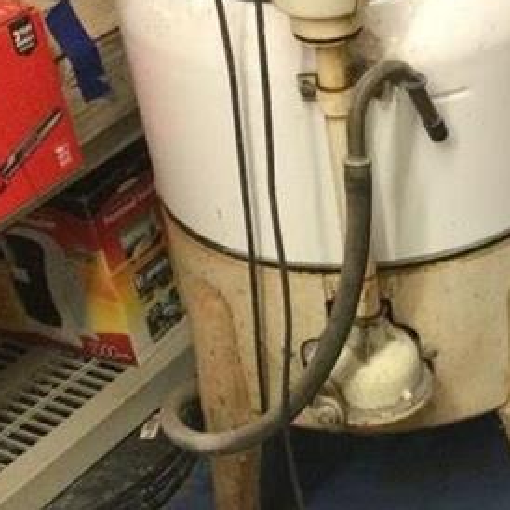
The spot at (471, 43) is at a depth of 213 cm.
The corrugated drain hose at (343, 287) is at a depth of 213 cm.
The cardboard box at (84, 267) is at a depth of 274 cm.
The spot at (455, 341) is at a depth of 235 cm.
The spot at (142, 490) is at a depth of 277 cm.
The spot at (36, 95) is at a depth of 230 cm.
